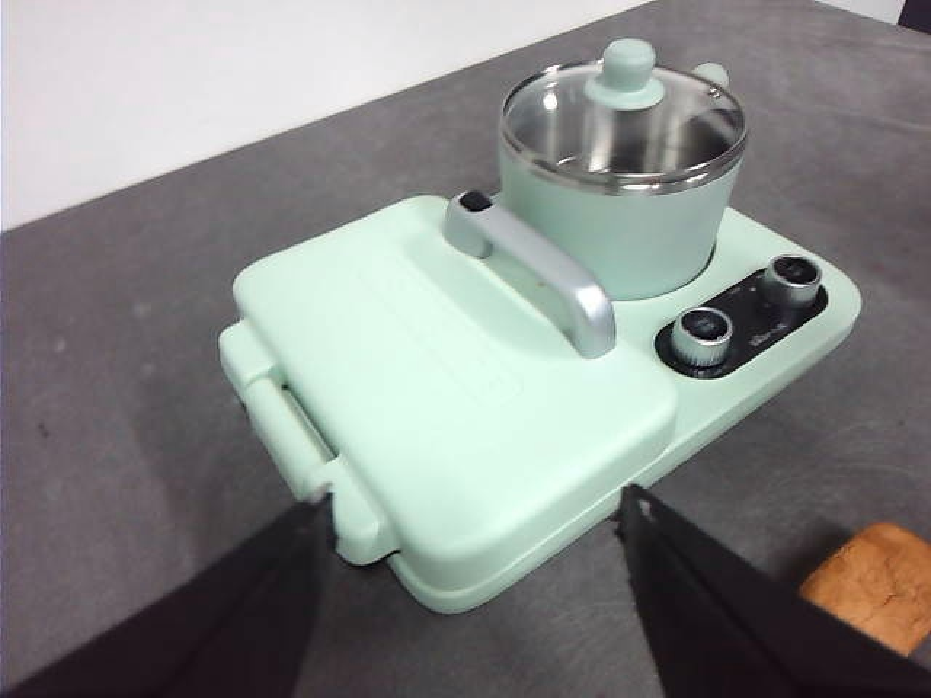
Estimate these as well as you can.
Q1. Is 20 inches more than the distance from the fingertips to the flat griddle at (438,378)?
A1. yes

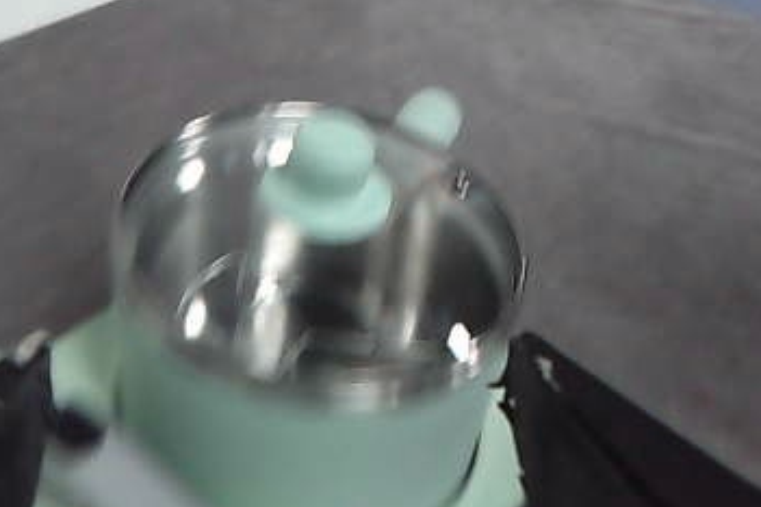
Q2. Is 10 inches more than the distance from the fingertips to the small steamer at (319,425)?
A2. yes

